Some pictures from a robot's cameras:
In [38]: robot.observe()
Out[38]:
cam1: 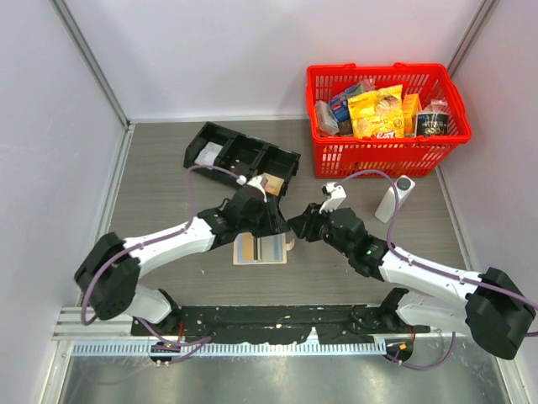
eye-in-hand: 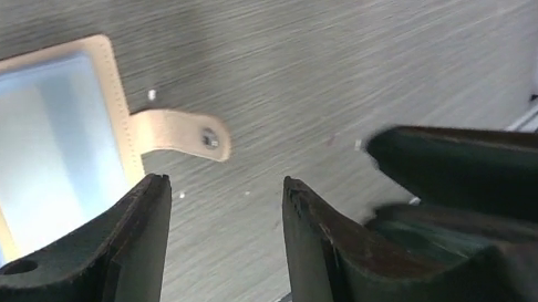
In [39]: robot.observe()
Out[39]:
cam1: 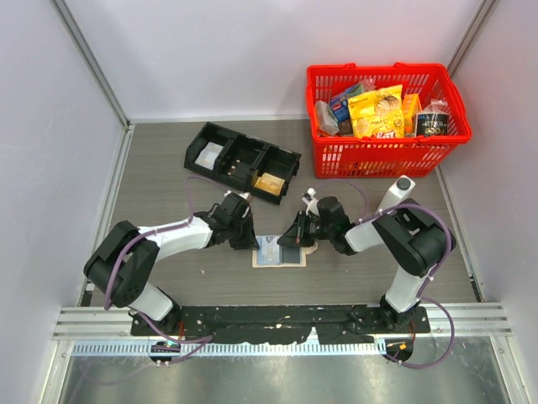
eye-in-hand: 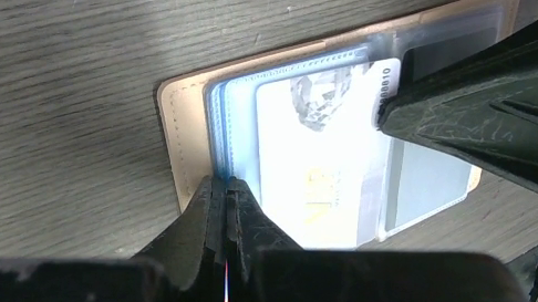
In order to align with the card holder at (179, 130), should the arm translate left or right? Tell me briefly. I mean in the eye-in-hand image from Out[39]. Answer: I'm going with left.
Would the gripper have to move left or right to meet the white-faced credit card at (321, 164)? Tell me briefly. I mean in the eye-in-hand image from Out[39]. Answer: My answer: right.
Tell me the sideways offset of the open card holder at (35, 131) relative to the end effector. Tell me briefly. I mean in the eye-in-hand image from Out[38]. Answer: About 3.1 in left, I think.
